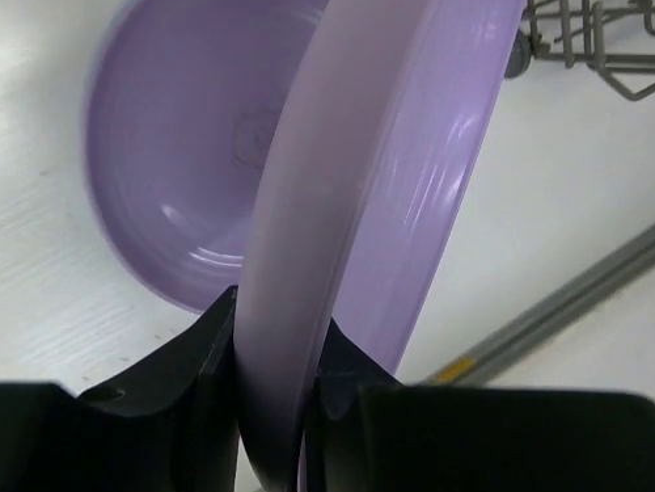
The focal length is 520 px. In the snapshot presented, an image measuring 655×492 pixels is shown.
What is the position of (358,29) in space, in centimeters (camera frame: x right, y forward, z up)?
(0.4, 7.4, 3.1)

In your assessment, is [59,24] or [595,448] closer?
[595,448]

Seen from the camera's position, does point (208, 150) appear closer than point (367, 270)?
No

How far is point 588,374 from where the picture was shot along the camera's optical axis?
1.807ft

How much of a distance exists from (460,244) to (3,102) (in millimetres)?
327

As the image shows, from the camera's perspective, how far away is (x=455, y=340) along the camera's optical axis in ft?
1.489

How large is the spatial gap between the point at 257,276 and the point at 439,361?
15.84 inches

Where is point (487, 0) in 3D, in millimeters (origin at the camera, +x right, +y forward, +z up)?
(58, 190, 89)

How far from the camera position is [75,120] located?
0.871 feet

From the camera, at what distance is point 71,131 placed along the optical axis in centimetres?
26.7

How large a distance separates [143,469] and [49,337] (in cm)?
29.0

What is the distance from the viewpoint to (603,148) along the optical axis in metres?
0.452

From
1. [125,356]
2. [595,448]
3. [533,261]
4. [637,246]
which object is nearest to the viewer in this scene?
[595,448]

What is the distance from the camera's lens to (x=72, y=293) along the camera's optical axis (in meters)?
0.295

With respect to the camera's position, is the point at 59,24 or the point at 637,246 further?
the point at 637,246

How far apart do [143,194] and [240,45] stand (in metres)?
0.089

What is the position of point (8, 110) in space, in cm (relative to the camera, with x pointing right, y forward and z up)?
(-16.3, 25.0, 6.9)

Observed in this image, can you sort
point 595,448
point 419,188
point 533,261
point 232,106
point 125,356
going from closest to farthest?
point 595,448, point 419,188, point 232,106, point 125,356, point 533,261

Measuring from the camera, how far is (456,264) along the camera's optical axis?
0.423 meters

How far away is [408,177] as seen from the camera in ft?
0.734

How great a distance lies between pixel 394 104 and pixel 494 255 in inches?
15.45

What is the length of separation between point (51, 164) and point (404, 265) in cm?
19.4

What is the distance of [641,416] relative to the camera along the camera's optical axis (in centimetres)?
3.5
